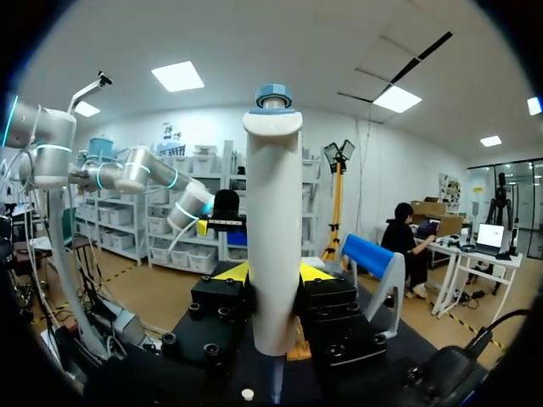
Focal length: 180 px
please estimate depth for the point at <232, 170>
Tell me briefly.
Looking through the camera, the point at <232, 170> is about 95.4 inches away.
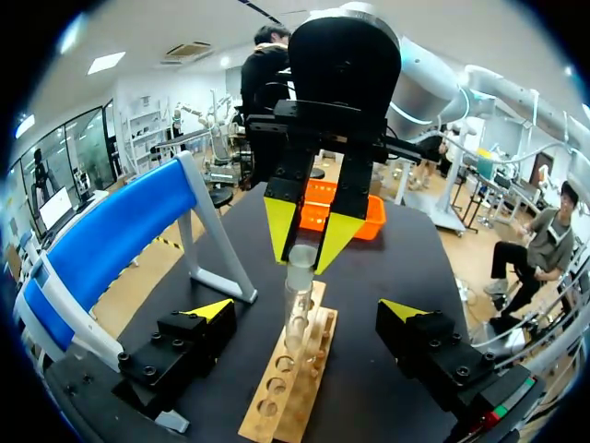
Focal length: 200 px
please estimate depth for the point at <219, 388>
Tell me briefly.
Looking through the camera, the point at <219, 388> is about 8.1 inches away.
